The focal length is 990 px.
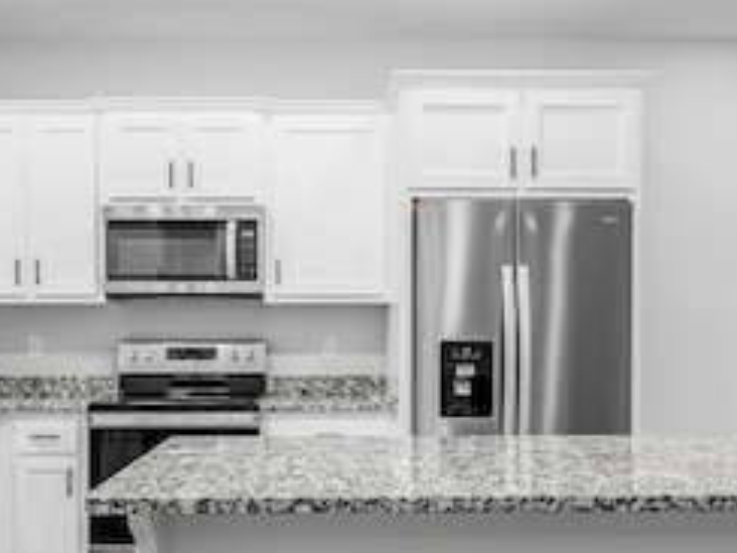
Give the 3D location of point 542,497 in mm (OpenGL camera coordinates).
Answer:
(320, -414, -1841)

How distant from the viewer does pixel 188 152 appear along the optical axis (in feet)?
15.0

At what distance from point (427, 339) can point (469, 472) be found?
2.04 meters

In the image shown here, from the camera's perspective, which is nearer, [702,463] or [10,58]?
[702,463]

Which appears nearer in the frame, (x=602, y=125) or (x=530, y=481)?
(x=530, y=481)

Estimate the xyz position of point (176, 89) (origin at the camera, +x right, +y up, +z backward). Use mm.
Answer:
(-967, 925, -4958)

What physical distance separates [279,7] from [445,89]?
876 mm

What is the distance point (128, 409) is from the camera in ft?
13.9

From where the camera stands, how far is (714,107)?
5173 mm

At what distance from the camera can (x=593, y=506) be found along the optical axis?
1835 millimetres

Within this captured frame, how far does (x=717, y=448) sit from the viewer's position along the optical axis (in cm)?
254

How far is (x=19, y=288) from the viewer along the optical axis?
4531 millimetres

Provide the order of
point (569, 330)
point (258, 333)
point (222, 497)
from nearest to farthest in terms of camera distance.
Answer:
point (222, 497)
point (569, 330)
point (258, 333)

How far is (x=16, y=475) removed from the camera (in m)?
4.21

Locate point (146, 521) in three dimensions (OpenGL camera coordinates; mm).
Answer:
(-443, -488, -1910)

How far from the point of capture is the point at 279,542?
6.85 ft

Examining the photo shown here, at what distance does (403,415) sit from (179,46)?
221 cm

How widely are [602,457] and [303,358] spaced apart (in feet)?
8.98

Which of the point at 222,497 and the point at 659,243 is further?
the point at 659,243

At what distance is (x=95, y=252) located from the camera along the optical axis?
456 cm

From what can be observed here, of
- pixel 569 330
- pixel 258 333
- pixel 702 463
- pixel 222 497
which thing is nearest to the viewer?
pixel 222 497

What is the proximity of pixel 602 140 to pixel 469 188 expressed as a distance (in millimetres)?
613

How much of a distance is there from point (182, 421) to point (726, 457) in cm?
246
